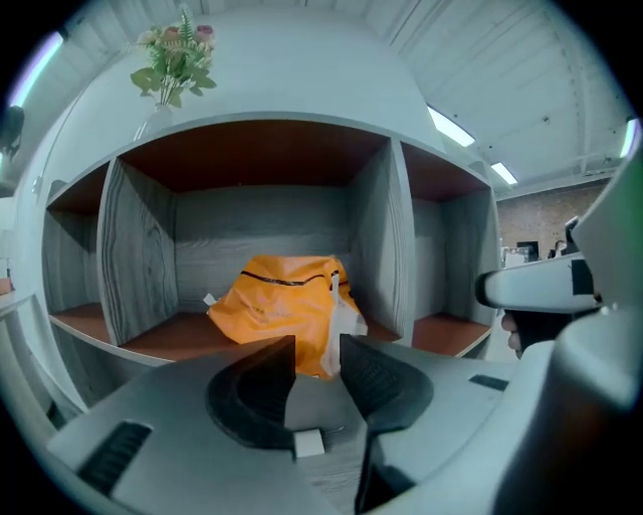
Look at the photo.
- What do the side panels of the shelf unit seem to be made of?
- Grey wood or wood-grain board
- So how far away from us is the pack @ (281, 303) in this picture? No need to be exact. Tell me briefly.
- Close to 13 cm.
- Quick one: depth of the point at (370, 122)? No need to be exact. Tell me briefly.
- Around 28 cm.
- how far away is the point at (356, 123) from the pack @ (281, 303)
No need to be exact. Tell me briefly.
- ~19 cm
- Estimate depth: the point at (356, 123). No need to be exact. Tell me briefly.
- It's roughly 12 cm from the lens.
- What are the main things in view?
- Shelf unit, orange bag, flowers, gripper, ceiling lights
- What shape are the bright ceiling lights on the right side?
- Rectangular panels
